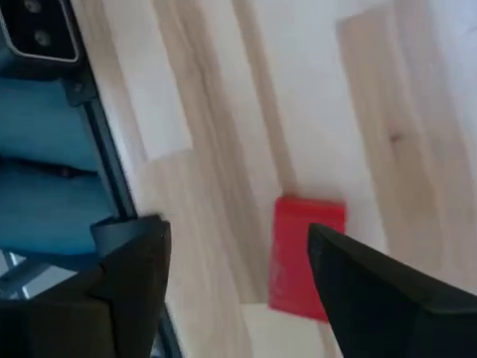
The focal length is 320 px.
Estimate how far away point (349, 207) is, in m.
0.159
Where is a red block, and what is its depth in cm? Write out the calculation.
Position in the image: (293, 296)
Opposite edges: (296, 314), (312, 200)
Size in the image = √((312 - 296)² + (314 - 200)²) = 115 px
Physical size ≈ 5.9 cm
Depth = focal length · physical size / size in the image = 320 · 5.9 / 115 = 16.4 cm
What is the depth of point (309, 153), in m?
0.161
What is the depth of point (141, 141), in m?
0.197
